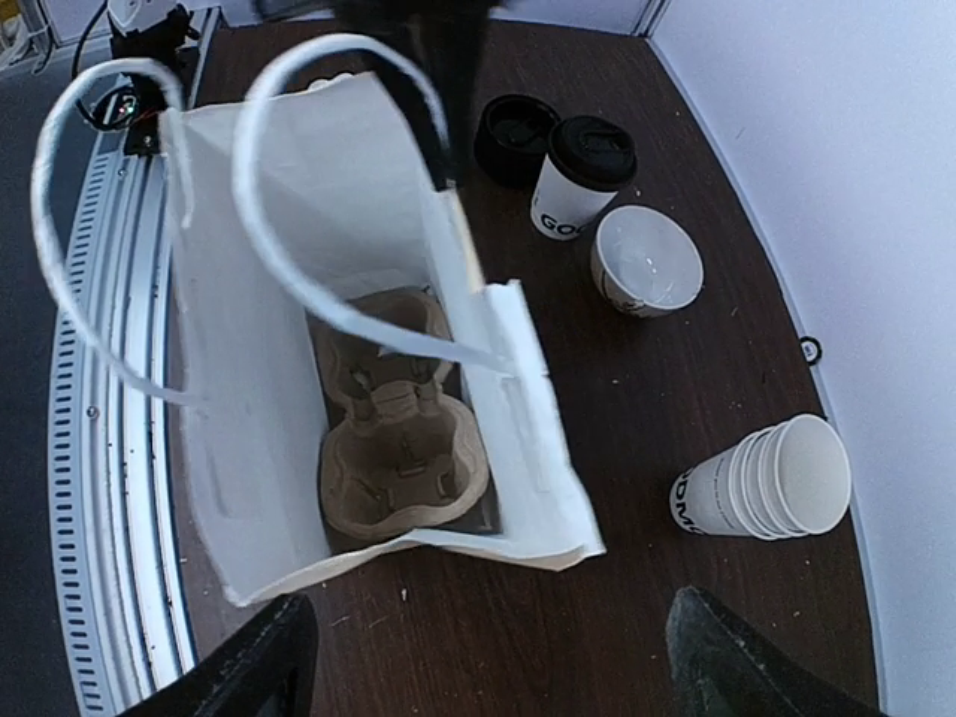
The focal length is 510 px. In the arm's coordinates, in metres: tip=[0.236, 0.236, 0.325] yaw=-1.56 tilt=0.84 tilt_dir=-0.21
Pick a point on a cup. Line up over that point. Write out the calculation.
Cup: at (592, 160)
Going straight down, the gripper lands at: (401, 576)
Gap right in the image ~ 0.137 m
Gap up in the image ~ 0.330 m
Image right, in the arm's axes = (cos(yaw), sin(yaw)) = (cos(-1.56), sin(-1.56)) = (0.011, -1.000)
Image up, in the arm's axes = (-sin(yaw), cos(yaw)) = (1.000, 0.011)
Move = gap right * image right + gap up * image up = 0.137 * (0.011, -1.000) + 0.330 * (1.000, 0.011) = (0.332, -0.133) m
Target = tip + move = (0.236, 0.236) + (0.332, -0.133) = (0.568, 0.103) m
Distance to move = sqrt(0.332**2 + (-0.133)**2) = 0.358 m
Lined up already (within 0.02 m)? 0.358 >= 0.02, so no
